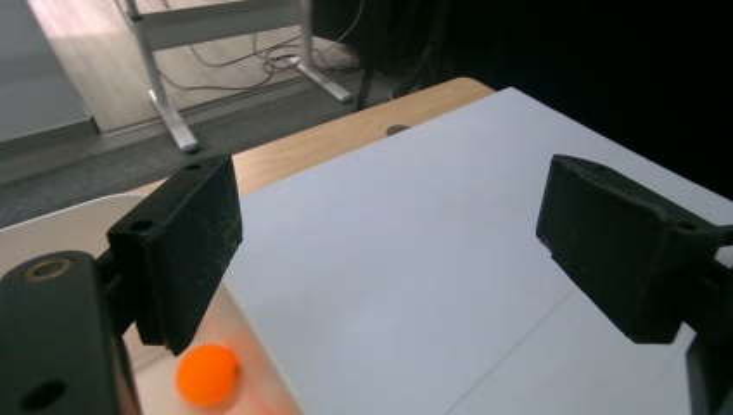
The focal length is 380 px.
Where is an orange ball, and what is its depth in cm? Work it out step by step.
Location: (206, 374)
Edges: (177, 375), (237, 375)
Size in pixels = 237 - 177 = 60 px
Real size ≈ 4.3 cm
Distance from the camera = focal length × real size / size in pixels = 380 × 4.3 / 60 = 27.2 cm
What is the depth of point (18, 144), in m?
1.434
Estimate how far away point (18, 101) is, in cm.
138.2
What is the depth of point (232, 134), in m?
1.672
